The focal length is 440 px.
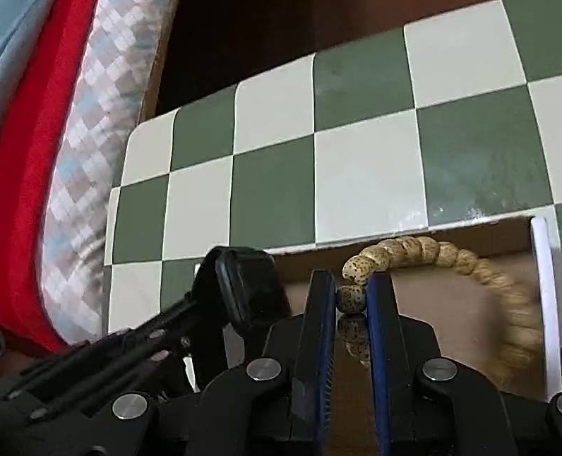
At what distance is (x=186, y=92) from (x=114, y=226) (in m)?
0.78

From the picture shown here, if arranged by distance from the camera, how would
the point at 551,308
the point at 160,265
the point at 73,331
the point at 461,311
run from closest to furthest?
the point at 551,308 < the point at 461,311 < the point at 160,265 < the point at 73,331

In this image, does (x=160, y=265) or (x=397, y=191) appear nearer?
(x=397, y=191)

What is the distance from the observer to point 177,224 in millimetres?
370

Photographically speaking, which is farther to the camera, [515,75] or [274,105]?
[274,105]

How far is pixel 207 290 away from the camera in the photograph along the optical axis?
0.658 ft

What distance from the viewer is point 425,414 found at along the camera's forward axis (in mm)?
71

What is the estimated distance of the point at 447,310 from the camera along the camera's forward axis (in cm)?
23.1

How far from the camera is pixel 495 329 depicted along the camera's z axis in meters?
0.21

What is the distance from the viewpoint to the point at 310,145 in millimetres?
310

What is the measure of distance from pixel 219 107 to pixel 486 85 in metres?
0.23

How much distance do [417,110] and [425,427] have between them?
0.784 feet

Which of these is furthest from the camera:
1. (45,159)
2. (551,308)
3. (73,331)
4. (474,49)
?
(45,159)

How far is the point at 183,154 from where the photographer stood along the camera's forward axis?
0.39 meters

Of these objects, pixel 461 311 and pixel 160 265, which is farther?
pixel 160 265

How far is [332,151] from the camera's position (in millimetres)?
298

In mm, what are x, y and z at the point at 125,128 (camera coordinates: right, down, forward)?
(-196, -117, 508)

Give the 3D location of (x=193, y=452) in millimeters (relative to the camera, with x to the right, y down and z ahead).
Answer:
(-15, 36, 62)

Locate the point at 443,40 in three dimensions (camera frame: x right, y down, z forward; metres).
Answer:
(0.111, -0.129, 0.266)

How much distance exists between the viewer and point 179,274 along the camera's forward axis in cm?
35.6

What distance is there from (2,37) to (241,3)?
71.9 cm

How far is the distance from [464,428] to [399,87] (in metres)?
0.26

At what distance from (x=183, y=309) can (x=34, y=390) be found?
8.1 centimetres
